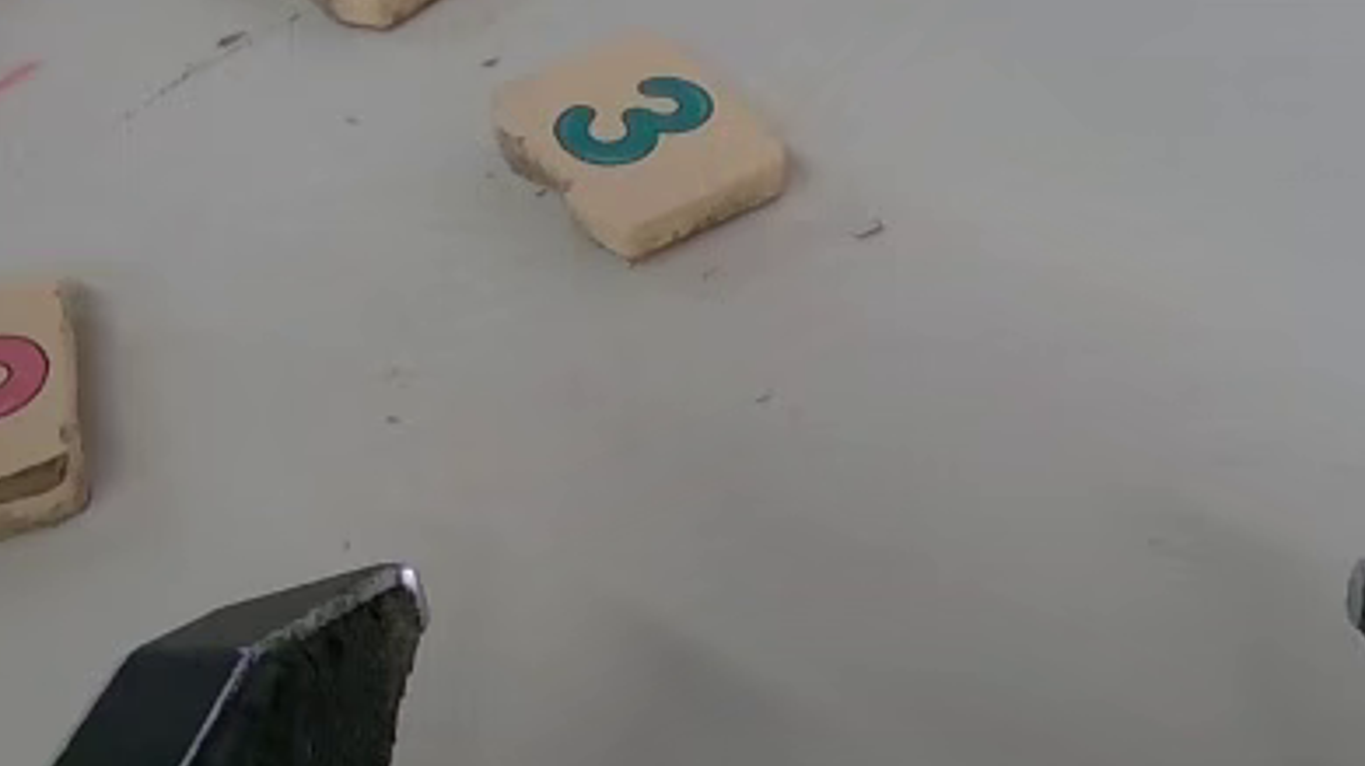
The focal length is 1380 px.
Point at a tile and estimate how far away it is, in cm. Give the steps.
Pixel: (628, 127)
Endpoints: (546, 184), (738, 99)
Apparent span = √((738 − 546)² + (184 − 99)²) = 210 px
True span ≈ 2.8 cm
Depth = focal length × true span ÷ apparent span = 1380 × 2.8 ÷ 210 = 18.4 cm
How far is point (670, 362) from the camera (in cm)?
15.4
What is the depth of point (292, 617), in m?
0.084
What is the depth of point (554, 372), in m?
0.153
